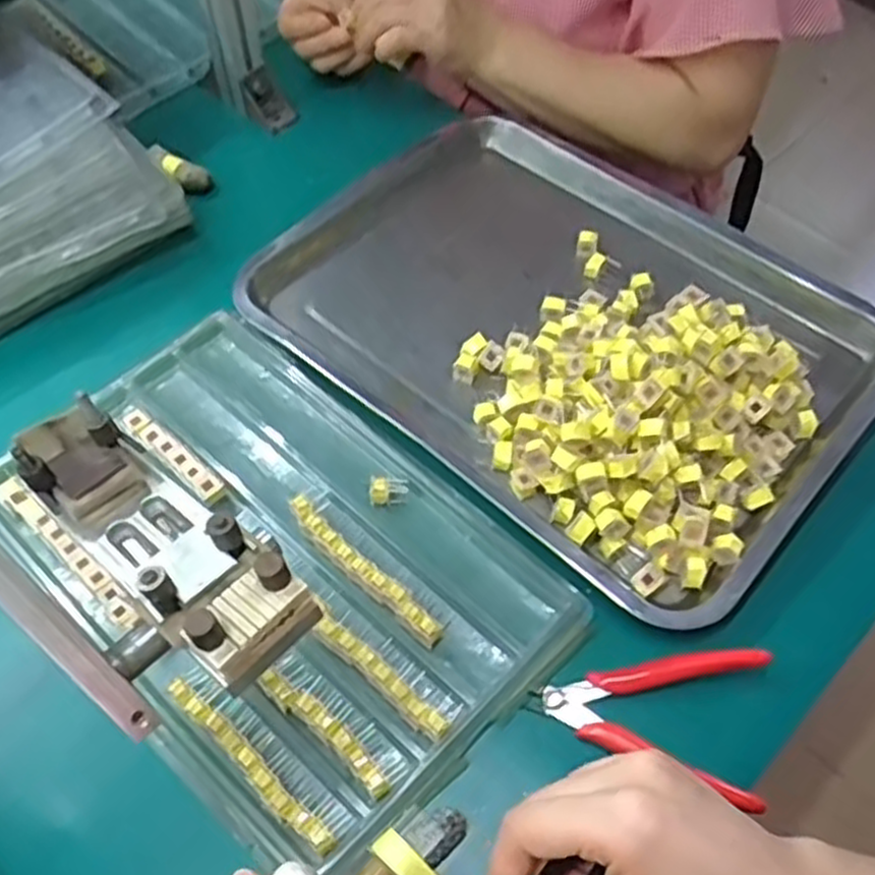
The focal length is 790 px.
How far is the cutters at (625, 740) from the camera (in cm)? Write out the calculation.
Endpoints: (540, 693), (764, 812)
Real size ≈ 13.3 cm
Apparent size = √((764 - 540)² + (812 - 693)²) = 254 px
Distance = focal length · real size / apparent size = 790 · 13.3 / 254 = 41.4 cm
